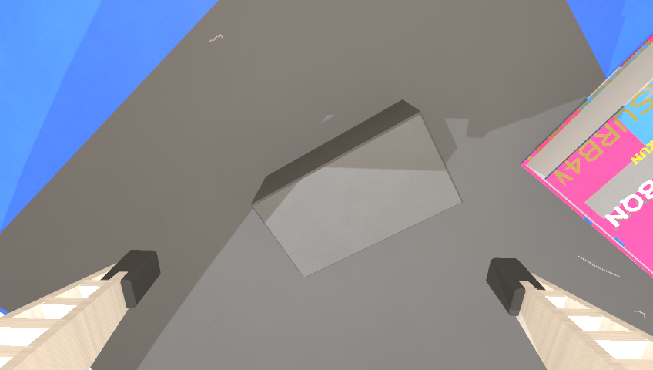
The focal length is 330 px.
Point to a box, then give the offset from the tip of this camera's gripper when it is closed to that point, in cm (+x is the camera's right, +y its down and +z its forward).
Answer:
[356, 190], offset (1.3, -2.3, 3.1)

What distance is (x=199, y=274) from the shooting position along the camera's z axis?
0.19m

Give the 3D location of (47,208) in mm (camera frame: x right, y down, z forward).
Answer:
(-151, 13, 179)

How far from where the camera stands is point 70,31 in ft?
0.48

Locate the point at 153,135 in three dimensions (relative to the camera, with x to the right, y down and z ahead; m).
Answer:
(-0.085, -0.024, 0.163)

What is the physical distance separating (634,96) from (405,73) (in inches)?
3.53

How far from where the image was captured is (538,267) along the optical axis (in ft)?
0.61

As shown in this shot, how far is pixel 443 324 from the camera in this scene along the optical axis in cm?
20.4

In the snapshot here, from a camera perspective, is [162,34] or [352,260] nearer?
[162,34]

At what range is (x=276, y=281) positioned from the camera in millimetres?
194

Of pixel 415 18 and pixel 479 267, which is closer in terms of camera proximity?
pixel 415 18

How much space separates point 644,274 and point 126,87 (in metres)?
0.29

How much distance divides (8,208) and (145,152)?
88mm

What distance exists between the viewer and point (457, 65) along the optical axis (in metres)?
0.15

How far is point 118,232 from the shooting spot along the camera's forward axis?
7.23 inches

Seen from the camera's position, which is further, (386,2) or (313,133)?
(313,133)

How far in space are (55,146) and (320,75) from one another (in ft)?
0.45

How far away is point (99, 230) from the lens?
183mm
